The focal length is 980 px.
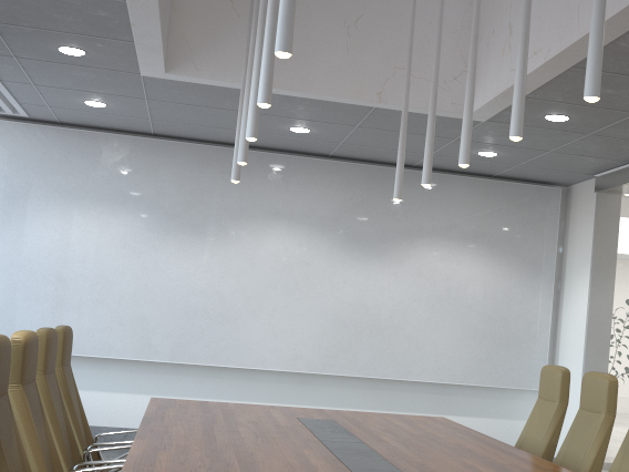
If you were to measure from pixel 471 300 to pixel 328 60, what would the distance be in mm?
4194

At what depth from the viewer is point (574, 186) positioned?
11.8 meters

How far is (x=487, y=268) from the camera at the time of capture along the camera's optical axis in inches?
456

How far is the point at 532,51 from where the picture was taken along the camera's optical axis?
7046mm

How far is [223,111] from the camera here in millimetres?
9615

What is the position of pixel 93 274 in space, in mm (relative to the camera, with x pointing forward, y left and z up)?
(11013, 2408, -426)

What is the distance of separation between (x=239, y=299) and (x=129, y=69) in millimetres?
3617

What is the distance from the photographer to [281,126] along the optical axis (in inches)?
397

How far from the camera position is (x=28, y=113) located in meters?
10.8

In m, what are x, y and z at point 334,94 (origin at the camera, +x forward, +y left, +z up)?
(8.44, -0.18, 1.20)

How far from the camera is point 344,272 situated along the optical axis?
37.3 ft

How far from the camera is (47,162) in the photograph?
11.0m

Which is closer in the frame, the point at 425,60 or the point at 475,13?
the point at 475,13

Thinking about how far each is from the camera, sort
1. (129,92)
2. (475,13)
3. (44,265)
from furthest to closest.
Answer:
1. (44,265)
2. (129,92)
3. (475,13)

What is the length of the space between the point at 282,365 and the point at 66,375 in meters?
4.88

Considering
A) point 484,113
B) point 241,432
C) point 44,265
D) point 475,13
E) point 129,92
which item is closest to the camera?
point 241,432

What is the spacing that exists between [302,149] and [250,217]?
98 centimetres

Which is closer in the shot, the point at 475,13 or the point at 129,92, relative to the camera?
the point at 475,13

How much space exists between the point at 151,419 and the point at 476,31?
10.3ft

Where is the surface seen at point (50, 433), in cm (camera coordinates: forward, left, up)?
(526, 138, -104)

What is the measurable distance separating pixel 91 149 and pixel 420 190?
3.73 metres

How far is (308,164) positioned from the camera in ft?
37.4
